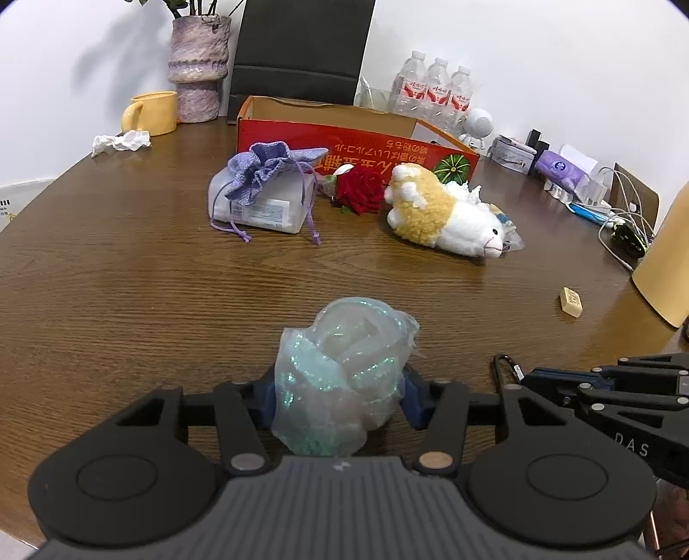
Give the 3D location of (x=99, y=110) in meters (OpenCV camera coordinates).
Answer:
(-0.636, -0.464, 0.559)

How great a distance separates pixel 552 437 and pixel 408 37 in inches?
33.20

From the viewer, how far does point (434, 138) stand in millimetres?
524

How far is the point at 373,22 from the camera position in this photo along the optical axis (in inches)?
22.13

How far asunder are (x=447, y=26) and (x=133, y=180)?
2.544 ft

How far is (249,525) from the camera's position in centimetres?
4.1

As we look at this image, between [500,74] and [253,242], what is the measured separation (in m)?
0.844

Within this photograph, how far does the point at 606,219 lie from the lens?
595 mm

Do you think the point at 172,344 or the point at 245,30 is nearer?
the point at 172,344

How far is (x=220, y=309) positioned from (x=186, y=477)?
16.1 centimetres

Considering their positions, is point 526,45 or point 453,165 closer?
point 453,165

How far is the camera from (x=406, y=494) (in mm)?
49

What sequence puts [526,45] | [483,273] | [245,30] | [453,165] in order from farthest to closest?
[526,45] > [245,30] > [453,165] > [483,273]

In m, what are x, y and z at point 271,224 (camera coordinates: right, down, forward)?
(-0.062, -0.055, 0.268)

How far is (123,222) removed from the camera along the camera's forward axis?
257 millimetres

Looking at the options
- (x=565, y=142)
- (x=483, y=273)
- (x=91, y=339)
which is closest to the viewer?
(x=91, y=339)

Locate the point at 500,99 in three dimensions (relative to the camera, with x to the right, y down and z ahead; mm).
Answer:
(439, -529, 710)

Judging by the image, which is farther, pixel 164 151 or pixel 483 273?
pixel 164 151

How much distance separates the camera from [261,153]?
0.713 feet

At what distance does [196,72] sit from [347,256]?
21.29 inches

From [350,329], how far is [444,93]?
759mm

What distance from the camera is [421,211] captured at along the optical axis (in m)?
0.275

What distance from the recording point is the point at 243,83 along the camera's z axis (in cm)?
52.7
